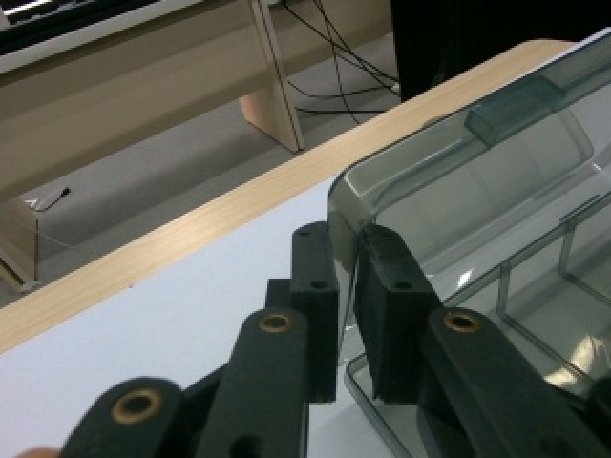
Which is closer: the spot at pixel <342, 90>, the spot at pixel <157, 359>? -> The spot at pixel <157, 359>
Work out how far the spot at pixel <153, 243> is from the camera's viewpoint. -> 41.0 cm
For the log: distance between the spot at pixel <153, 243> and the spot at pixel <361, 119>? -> 161.8 cm
